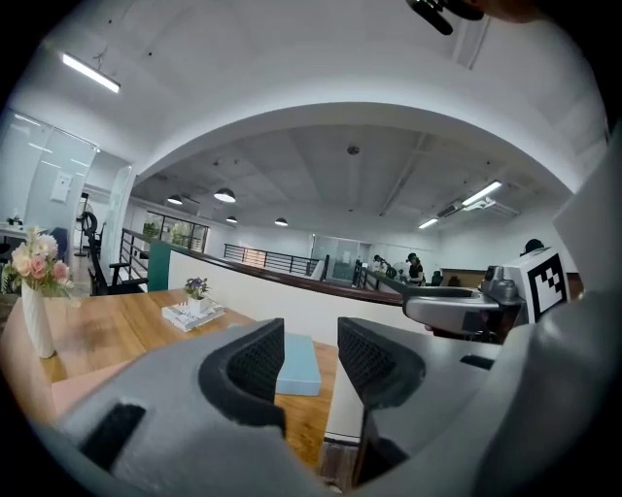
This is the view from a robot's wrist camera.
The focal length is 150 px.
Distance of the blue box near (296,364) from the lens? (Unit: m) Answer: 0.344 meters
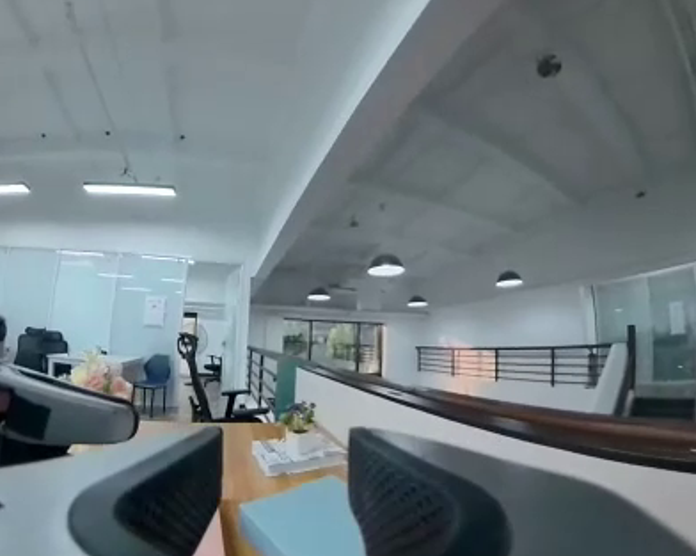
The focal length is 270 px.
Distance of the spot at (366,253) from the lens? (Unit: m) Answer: 6.546 meters
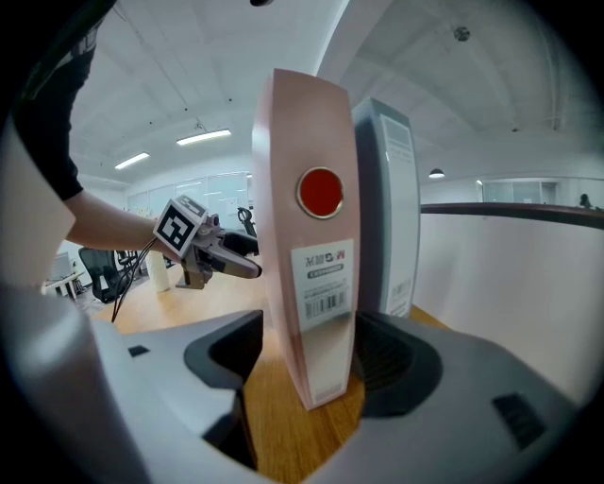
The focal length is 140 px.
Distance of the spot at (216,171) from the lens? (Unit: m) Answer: 3.373 meters
